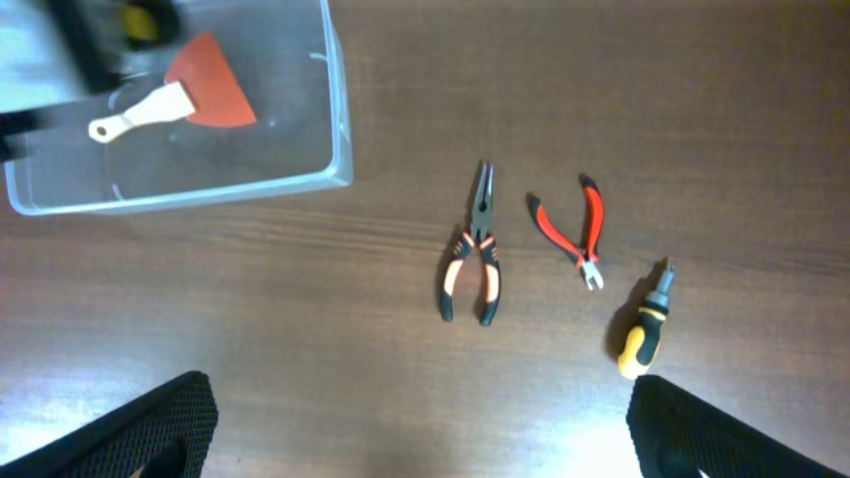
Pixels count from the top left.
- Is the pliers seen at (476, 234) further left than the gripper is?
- no
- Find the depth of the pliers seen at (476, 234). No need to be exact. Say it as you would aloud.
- four hundred forty-six millimetres
